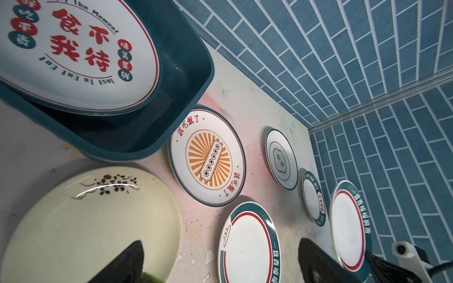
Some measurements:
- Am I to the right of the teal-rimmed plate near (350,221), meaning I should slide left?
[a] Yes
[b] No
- b
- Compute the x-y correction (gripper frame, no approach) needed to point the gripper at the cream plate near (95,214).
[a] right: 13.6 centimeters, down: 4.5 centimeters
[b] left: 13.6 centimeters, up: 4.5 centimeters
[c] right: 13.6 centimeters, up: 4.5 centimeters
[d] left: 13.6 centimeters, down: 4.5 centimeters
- d
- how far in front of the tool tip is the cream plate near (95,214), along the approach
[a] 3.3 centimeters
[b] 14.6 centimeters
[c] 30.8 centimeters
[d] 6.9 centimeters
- d
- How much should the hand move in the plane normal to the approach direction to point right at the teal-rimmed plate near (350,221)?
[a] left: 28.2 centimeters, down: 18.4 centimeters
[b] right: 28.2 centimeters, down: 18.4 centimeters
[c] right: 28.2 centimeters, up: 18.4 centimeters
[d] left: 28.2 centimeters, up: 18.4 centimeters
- b
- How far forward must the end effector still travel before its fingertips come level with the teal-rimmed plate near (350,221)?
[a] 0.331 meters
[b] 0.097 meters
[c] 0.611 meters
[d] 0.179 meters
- d
